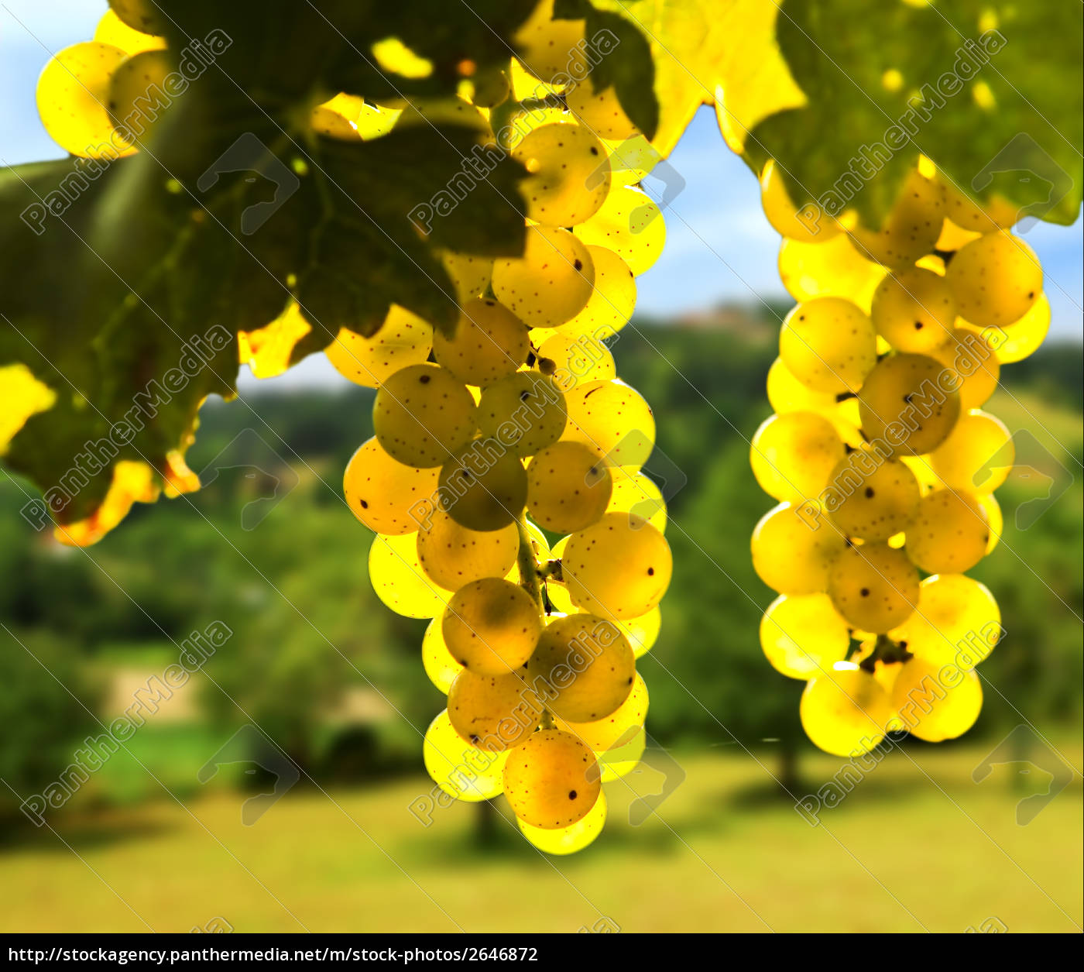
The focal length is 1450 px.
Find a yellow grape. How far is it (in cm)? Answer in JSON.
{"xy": [81, 100], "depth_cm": 21.3}
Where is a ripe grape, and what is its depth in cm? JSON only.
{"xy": [582, 668], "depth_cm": 21.5}
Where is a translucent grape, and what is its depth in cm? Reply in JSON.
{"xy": [382, 348], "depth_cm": 21.8}
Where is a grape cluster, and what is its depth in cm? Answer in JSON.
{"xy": [528, 479], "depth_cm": 21.6}
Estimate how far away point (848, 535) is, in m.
0.230
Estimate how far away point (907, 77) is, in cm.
19.6
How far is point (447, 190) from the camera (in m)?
0.193
